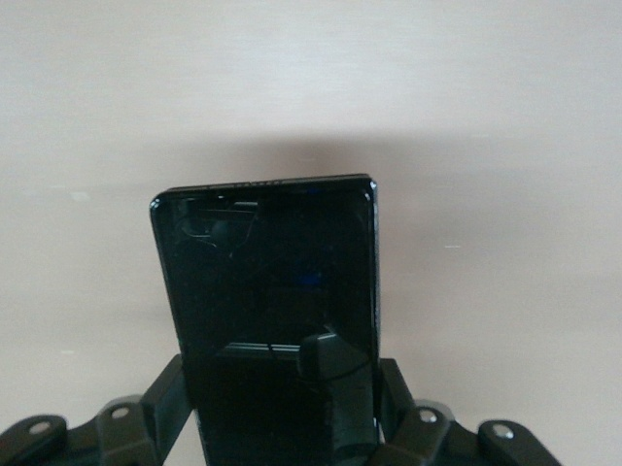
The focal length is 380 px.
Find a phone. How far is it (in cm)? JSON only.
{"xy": [270, 264], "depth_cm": 11.8}
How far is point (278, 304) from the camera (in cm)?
12.3
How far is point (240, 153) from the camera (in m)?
0.202
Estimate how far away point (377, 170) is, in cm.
20.3
